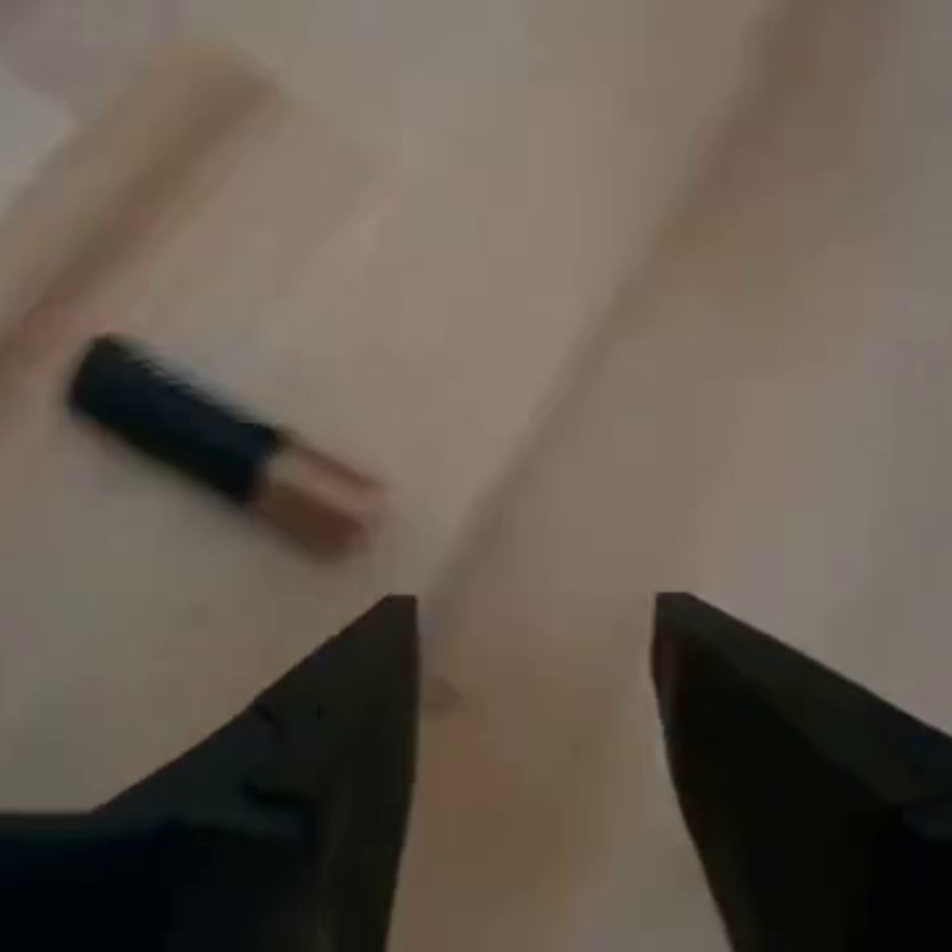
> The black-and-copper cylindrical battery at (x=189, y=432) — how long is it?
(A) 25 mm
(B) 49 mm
B
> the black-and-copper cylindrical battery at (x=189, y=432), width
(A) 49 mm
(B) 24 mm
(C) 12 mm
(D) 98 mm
C
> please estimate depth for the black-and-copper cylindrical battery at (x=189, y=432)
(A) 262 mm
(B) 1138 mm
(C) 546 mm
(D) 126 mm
D
